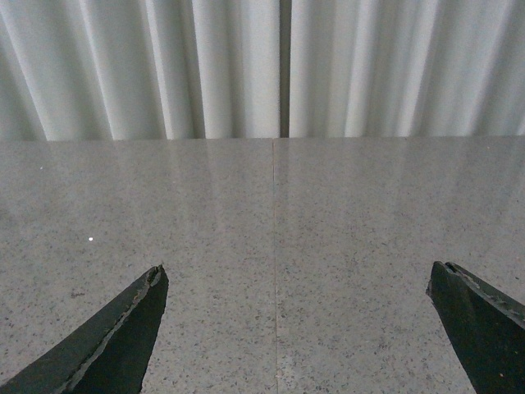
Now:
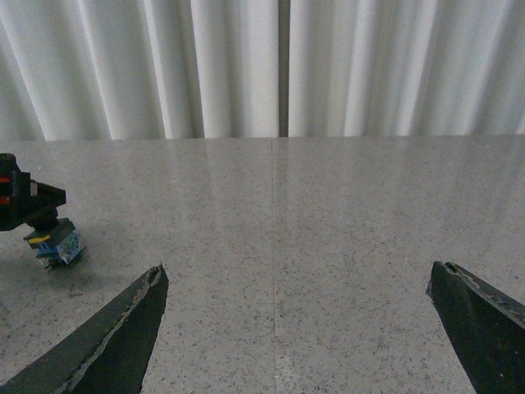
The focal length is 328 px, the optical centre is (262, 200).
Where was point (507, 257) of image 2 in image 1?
[508, 258]
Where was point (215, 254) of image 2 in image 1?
[216, 254]
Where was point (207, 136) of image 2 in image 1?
[208, 137]
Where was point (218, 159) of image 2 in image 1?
[219, 160]
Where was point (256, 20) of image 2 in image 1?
[257, 20]
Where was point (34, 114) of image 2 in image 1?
[36, 114]
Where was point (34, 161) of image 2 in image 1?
[35, 161]
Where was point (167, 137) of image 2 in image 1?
[168, 138]
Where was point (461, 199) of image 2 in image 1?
[462, 199]
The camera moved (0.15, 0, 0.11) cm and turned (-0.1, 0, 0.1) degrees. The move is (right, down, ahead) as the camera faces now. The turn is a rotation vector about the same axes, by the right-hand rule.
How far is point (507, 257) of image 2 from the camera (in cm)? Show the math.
Same point in image 1: (508, 258)
Lens distortion: small
Corrected for the turn = (508, 258) rotated by (0.1, 0, -0.1) degrees = (508, 257)
Parallax in x = 508 - 507 = 1 px, too small to triangulate
Depth ≈ 34.5 cm
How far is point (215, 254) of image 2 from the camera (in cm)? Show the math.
Same point in image 1: (216, 254)
Lens distortion: small
Corrected for the turn = (216, 254) rotated by (0.1, 0, -0.1) degrees = (216, 253)
Parallax in x = 216 - 215 = 1 px, too small to triangulate
Depth ≈ 35.3 cm
